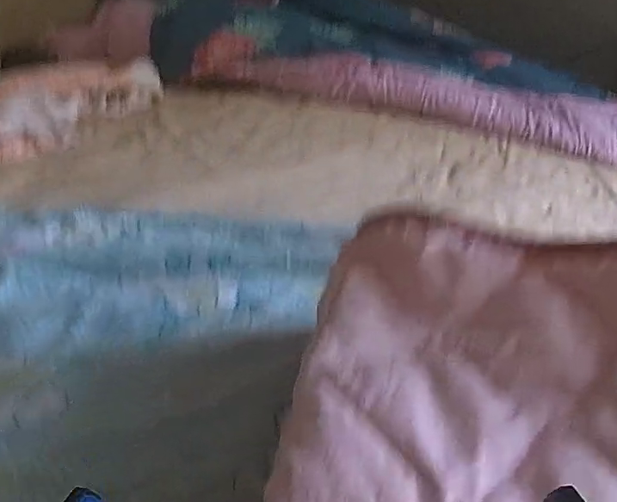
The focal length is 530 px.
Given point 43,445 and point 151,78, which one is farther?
point 151,78

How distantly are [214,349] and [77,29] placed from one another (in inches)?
56.78

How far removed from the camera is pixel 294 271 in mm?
434

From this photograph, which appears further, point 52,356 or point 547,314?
point 52,356

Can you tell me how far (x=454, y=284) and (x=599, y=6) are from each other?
193.0 centimetres

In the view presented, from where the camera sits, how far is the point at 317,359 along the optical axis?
210 mm

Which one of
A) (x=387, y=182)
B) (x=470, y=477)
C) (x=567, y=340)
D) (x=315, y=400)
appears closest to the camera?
(x=470, y=477)

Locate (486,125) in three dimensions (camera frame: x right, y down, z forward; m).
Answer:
(0.375, -0.280, 1.077)

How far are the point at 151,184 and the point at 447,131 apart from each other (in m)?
0.662

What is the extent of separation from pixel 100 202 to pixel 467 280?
441 mm

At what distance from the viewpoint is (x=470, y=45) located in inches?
48.63

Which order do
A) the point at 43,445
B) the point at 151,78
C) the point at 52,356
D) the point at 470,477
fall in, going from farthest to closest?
the point at 151,78 → the point at 52,356 → the point at 43,445 → the point at 470,477

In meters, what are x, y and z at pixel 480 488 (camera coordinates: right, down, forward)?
(0.060, 0.081, 0.164)

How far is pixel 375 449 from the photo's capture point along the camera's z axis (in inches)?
6.77

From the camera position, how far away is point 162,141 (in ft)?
2.579

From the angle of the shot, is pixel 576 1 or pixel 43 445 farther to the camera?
pixel 576 1

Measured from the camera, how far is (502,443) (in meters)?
0.181

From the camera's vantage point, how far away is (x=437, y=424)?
0.608 feet

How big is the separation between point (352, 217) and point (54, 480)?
427mm

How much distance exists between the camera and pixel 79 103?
0.876 m

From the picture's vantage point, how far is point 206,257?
0.438 m

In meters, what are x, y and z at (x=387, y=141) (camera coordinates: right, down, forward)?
(0.134, -0.191, 0.898)

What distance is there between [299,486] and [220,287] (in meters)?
0.261
